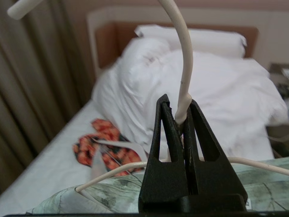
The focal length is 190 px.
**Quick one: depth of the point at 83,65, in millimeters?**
Roughly 2044 millimeters.

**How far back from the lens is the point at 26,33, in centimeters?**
Roughly 160.7 centimeters.

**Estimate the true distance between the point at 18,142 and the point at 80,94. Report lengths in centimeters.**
Roughly 74.2 centimeters.

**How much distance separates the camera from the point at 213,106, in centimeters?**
Roughly 87.6 centimeters.

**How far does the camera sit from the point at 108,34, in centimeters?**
Roughly 151.7 centimeters.

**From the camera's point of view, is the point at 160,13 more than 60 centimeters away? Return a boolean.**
True

